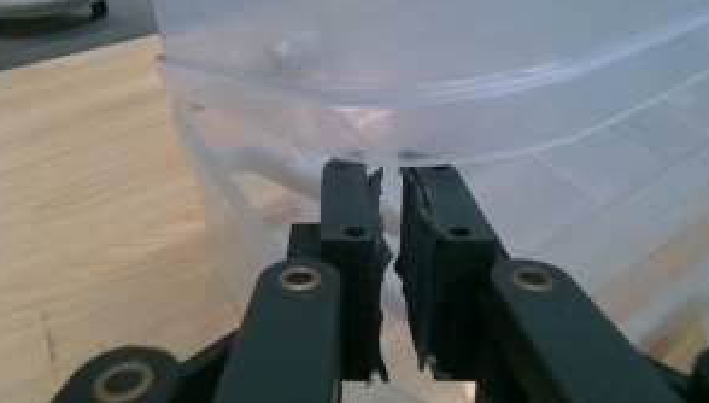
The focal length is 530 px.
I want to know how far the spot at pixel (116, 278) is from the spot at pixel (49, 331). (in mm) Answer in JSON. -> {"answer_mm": 40}
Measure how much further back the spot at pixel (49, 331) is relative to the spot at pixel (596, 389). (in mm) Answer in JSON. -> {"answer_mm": 196}
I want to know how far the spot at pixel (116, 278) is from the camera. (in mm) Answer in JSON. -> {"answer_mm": 274}
